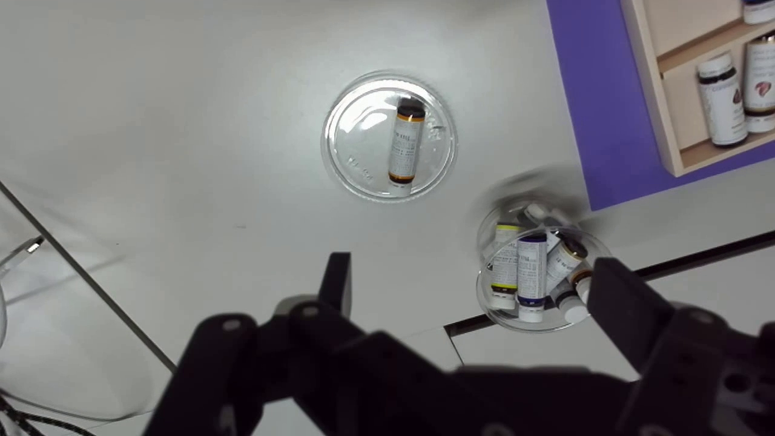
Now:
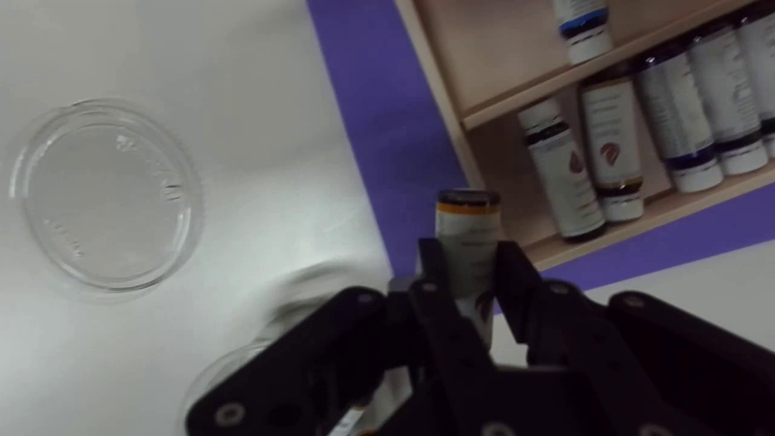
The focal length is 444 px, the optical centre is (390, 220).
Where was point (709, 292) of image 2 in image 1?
out of view
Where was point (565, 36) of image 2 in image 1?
[746, 2]
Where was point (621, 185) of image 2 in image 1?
[764, 109]
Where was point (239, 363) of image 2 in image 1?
[473, 236]
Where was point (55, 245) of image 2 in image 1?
[351, 172]
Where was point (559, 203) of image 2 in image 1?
[718, 124]
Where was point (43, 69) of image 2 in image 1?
[342, 51]
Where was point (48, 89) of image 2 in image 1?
[346, 65]
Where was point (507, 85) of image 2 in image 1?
[691, 38]
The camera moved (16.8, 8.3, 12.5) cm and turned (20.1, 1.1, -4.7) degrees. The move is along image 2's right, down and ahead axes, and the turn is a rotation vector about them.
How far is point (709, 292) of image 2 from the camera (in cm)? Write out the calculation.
Same point in image 1: out of view, so can't triangulate
Depth ≈ 27.6 cm
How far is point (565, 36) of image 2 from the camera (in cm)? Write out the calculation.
Same point in image 1: (746, 2)
Lens distortion: small
Without the rotation = (746, 2) rotated by (-20.1, -1.1, 4.7) degrees = (711, 200)
Disparity in y = 200 - 36 = 164 px
Pixels from centre = 200 - 220 = -20 px
Depth = (focal length × move down - pixels from centre × move ahead) / disparity = (444 × 8.3 - (-20) × 12.5) / 164 = (3685.2 - (-250)) / 164 = 3935.2 / 164 = 24.0 cm
